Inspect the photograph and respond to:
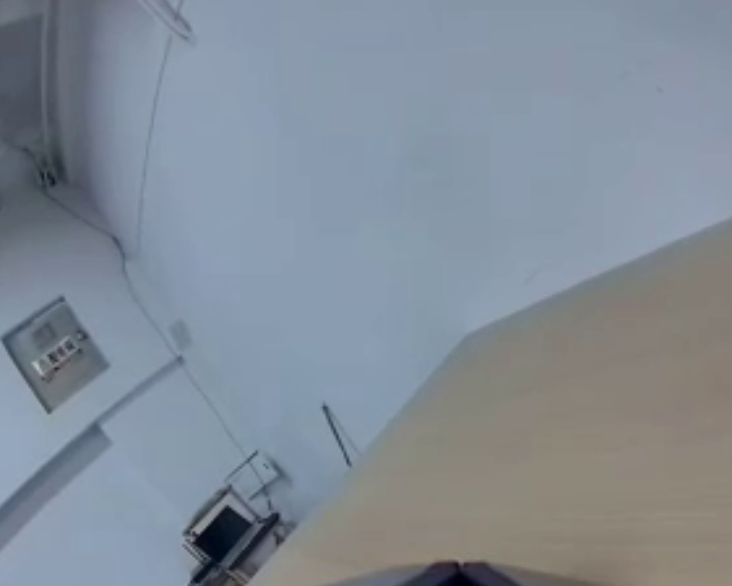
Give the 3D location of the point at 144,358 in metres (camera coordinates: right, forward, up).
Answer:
(-1.295, 2.220, -0.330)

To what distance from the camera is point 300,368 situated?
1620 mm

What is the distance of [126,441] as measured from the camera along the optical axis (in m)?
2.040

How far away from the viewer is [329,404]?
5.336 feet

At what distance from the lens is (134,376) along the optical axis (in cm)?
215.6

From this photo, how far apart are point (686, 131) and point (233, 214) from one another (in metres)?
1.311

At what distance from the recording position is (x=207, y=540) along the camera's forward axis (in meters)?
1.758

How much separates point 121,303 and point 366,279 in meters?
1.841

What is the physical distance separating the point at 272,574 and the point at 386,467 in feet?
0.787

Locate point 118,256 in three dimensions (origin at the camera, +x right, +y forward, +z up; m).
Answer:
(-1.505, 2.352, 0.263)

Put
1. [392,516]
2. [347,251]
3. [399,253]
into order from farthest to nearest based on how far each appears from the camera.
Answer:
[347,251] → [399,253] → [392,516]

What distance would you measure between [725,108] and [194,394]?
2.571 meters

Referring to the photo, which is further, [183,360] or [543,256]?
[183,360]

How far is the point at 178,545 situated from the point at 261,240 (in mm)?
1837

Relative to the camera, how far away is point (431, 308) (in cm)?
102.4

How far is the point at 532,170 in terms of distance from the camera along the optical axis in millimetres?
703

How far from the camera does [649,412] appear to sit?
0.890 ft

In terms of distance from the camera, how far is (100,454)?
1.952 m

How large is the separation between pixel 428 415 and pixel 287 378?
118.4 centimetres

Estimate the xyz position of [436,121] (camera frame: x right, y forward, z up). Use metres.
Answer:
(0.131, 0.789, 0.352)

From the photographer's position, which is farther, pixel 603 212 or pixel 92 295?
pixel 92 295

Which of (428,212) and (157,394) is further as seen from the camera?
(157,394)

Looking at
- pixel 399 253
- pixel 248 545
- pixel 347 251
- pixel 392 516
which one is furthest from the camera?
pixel 248 545
